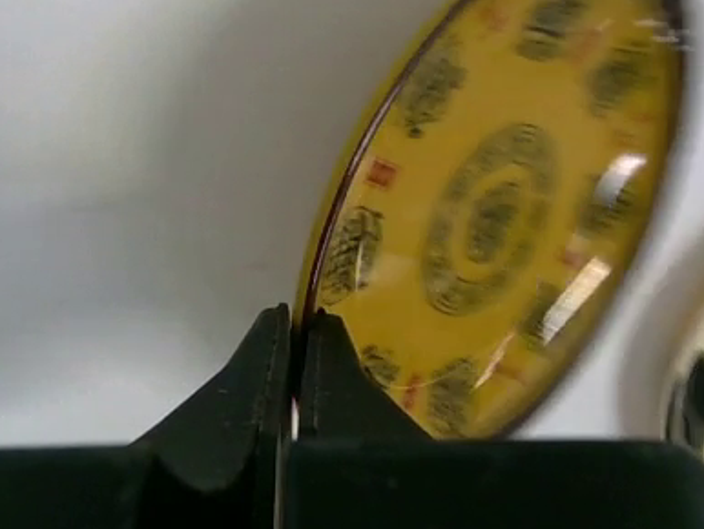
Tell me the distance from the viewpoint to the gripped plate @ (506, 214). 20.4 cm
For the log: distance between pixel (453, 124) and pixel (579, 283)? 7.9 cm
